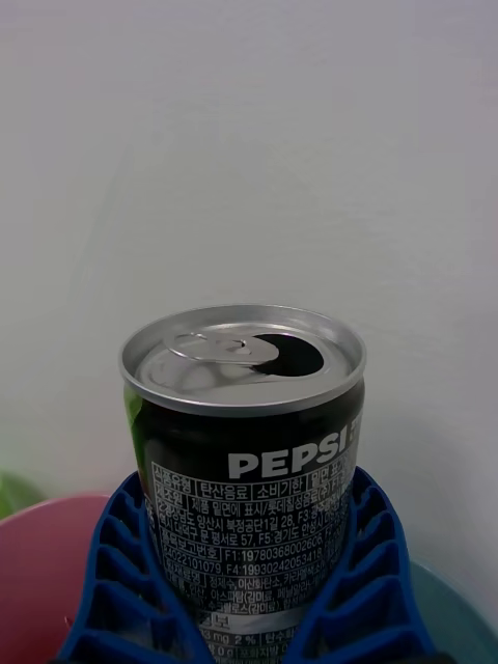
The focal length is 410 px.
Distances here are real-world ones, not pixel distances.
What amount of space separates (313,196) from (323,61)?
0.050 meters

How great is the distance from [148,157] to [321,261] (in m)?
0.102

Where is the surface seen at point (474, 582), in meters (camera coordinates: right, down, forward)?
(0.119, 0.128, 0.208)

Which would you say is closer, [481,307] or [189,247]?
[481,307]

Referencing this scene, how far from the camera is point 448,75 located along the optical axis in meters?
0.142

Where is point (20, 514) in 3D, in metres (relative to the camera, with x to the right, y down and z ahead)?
(-0.167, 0.133, 0.299)

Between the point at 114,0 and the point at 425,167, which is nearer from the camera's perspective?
the point at 425,167

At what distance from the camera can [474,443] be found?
0.183m

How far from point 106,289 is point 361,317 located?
15.1 cm

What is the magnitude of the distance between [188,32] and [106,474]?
0.954 feet

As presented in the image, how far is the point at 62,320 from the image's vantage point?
274 millimetres

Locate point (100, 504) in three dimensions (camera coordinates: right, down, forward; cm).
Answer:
(-10.5, 12.4, 29.5)

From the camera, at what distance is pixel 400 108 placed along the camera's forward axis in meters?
0.151

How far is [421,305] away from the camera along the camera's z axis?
17.2 centimetres

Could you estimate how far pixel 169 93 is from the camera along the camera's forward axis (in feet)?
0.616

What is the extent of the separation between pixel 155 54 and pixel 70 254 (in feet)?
0.401

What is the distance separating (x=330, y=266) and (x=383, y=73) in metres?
0.076

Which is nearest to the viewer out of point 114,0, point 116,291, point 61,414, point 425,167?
point 425,167

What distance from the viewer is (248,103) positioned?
0.174 meters

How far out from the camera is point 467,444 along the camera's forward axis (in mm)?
184

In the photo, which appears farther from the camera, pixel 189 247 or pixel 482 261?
pixel 189 247

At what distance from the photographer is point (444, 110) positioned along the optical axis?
146mm

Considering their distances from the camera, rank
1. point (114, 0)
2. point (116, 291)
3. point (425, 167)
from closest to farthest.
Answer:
point (425, 167) → point (114, 0) → point (116, 291)
